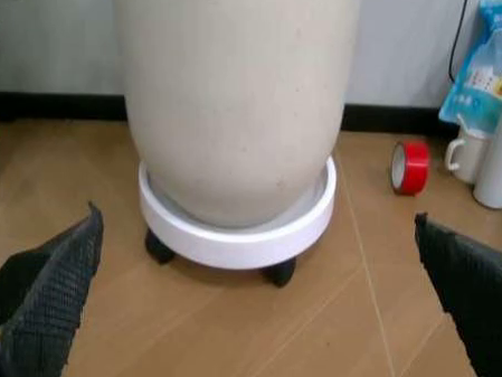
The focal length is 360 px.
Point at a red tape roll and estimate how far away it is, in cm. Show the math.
Position in the image: (409, 158)
Endpoints: (391, 168), (428, 168)
Apparent size = 428 - 391 = 37 px
Physical size ≈ 8.2 cm
Depth = focal length · physical size / apparent size = 360 · 8.2 / 37 = 79.8 cm
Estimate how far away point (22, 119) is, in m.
1.151
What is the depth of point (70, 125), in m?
1.114
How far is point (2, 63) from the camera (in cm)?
109.2
